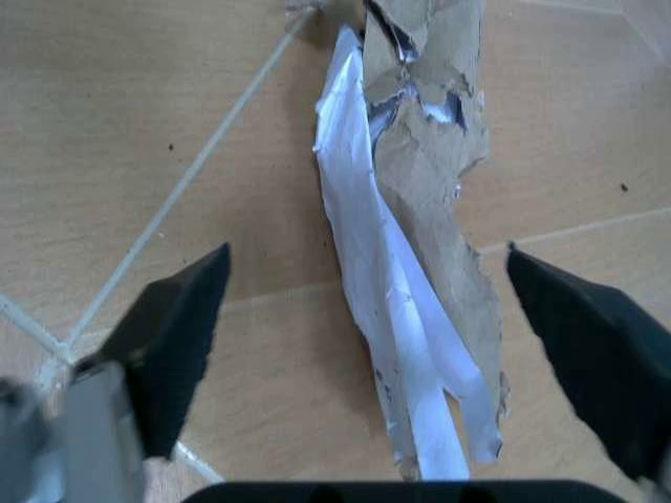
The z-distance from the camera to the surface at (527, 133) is 24 centimetres.
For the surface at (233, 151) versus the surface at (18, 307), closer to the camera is the surface at (18, 307).
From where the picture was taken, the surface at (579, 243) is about 23 centimetres away.
